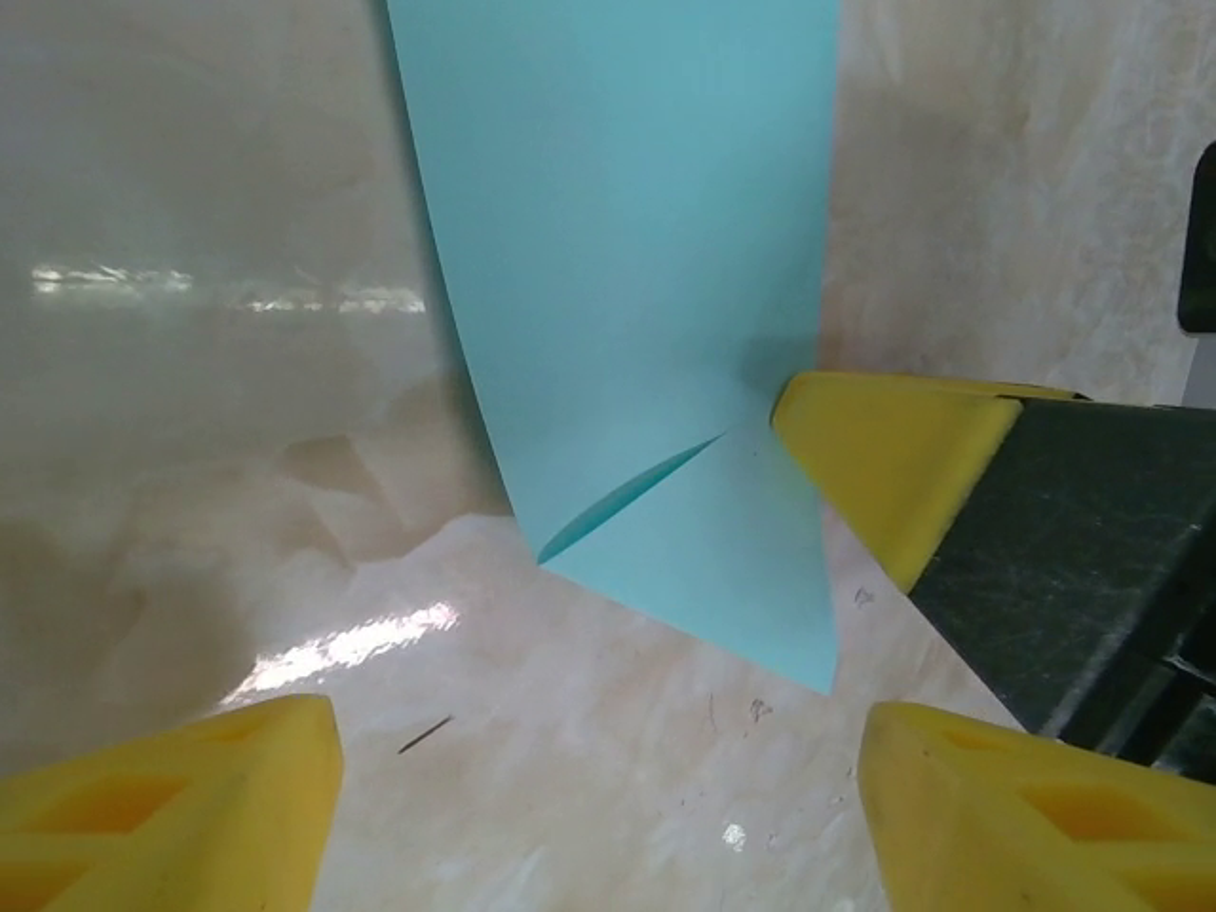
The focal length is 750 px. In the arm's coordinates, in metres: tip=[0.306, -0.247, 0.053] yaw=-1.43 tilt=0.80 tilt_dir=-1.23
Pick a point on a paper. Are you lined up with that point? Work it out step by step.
Paper: pixel (627, 152)
Where the gripper would land if it went straight down: (431, 624)
Gap right in the picture ≈ 0.042 m
Gap up in the picture ≈ 0.073 m
Picture right, in the arm's axes = (cos(yaw), sin(yaw)) = (cos(-1.43), sin(-1.43)) = (0.140, -0.990)
Picture up, in the arm's axes = (-sin(yaw), cos(yaw)) = (0.990, 0.140)
Move = gap right × picture right + gap up × picture up = 0.042 × (0.140, -0.990) + 0.073 × (0.990, 0.140) = (0.078, -0.031) m
Goal = tip + move = (0.306, -0.247) + (0.078, -0.031) = (0.384, -0.278) m
Distance to move = √(0.078² + (-0.031)²) = 0.084 m
Lined up (within 0.02 m)? 0.084 ≥ 0.02, so no
